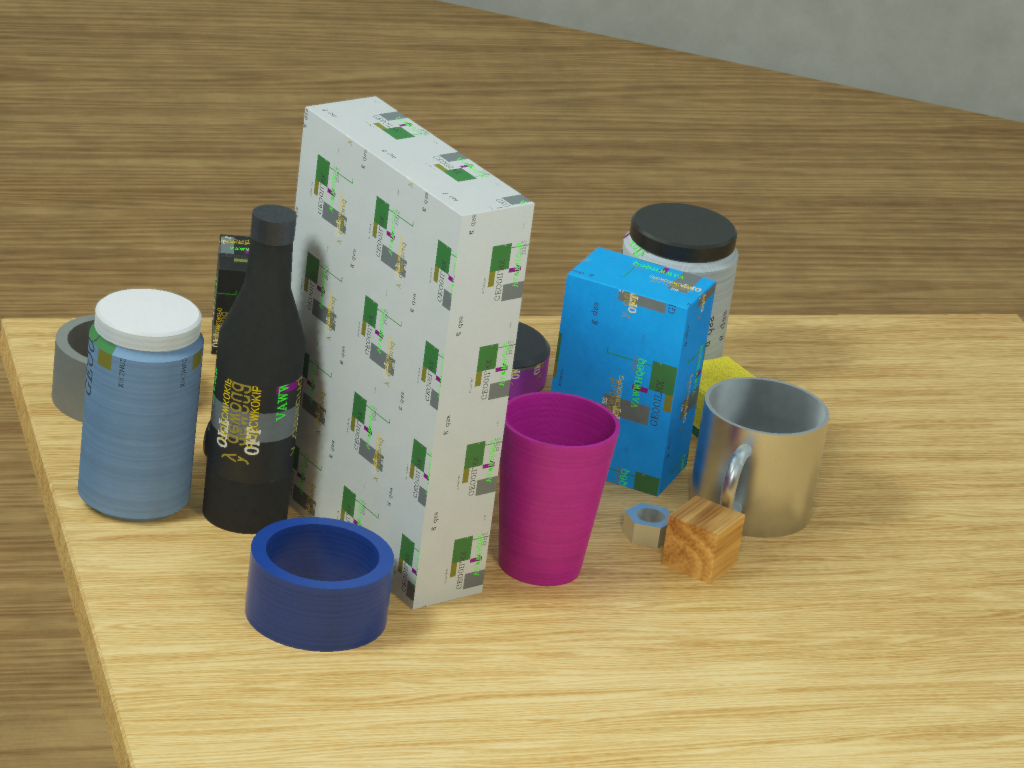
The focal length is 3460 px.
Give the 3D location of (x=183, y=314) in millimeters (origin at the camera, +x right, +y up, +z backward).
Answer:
(-224, 47, -2361)

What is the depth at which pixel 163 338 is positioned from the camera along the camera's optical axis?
7.653ft

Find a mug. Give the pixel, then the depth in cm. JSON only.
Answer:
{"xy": [761, 453], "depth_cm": 245.7}

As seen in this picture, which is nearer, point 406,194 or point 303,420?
point 406,194

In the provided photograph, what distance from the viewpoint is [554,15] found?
522.0 centimetres

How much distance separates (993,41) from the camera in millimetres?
5060

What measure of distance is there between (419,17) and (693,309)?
109.20 inches

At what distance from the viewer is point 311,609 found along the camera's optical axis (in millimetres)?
2258

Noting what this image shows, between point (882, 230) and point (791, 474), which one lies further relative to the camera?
point (882, 230)

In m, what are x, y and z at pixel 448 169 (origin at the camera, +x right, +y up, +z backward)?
(-0.042, 0.141, -2.269)

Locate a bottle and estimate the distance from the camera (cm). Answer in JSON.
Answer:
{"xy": [257, 386], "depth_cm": 234.9}

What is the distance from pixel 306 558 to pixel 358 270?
0.198 metres

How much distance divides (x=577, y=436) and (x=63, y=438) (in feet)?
1.247

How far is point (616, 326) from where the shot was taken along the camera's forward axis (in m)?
2.484

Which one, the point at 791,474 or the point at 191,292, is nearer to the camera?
the point at 791,474

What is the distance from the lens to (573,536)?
237.0 centimetres

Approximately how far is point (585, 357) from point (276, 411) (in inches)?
10.22

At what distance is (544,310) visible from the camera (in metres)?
4.314

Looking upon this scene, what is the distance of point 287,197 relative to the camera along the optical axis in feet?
14.860
